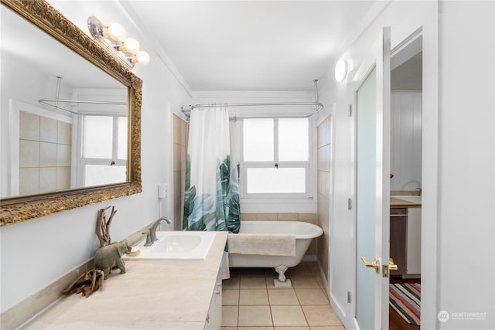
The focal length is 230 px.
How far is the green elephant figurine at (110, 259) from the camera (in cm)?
114.7
